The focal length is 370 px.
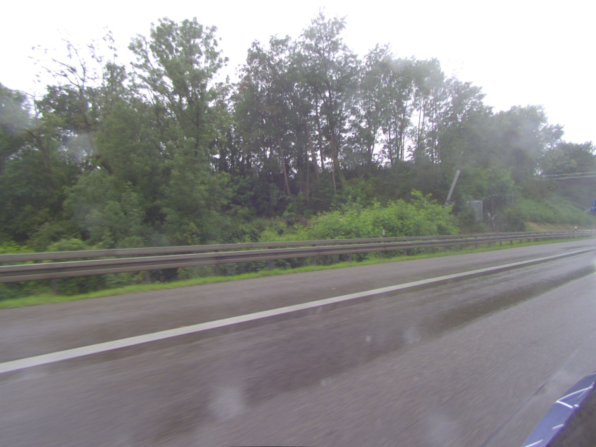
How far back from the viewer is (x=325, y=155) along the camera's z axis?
51.1 metres

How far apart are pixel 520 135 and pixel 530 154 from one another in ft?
13.0

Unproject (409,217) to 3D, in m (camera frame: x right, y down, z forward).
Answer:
(6.72, -0.36, 22.98)

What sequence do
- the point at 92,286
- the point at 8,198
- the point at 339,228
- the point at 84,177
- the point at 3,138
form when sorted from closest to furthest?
the point at 92,286 → the point at 339,228 → the point at 84,177 → the point at 3,138 → the point at 8,198

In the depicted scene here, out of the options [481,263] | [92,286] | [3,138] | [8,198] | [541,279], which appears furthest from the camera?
[8,198]

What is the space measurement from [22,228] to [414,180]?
43.3 metres

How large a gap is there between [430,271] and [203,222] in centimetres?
1386

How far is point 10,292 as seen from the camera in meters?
10.6

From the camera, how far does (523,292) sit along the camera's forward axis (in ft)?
27.0

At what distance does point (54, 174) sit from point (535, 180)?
214ft

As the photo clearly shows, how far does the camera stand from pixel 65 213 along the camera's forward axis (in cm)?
3343

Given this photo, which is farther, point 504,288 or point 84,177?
point 84,177

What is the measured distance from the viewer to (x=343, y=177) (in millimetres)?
47577

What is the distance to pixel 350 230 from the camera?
20570mm

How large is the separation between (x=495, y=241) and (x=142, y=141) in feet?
81.9

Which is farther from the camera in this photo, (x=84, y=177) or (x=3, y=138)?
(x=3, y=138)

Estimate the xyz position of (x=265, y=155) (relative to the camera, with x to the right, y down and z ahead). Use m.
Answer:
(-4.58, -8.97, 50.38)

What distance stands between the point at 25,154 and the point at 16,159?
1995 millimetres

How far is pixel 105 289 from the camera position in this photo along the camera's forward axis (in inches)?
468

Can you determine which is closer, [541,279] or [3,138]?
[541,279]

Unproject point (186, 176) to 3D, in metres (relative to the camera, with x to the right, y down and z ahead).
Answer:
(-6.45, -2.62, 20.90)

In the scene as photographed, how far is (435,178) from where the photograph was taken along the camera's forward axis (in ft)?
141

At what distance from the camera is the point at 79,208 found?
22952 millimetres
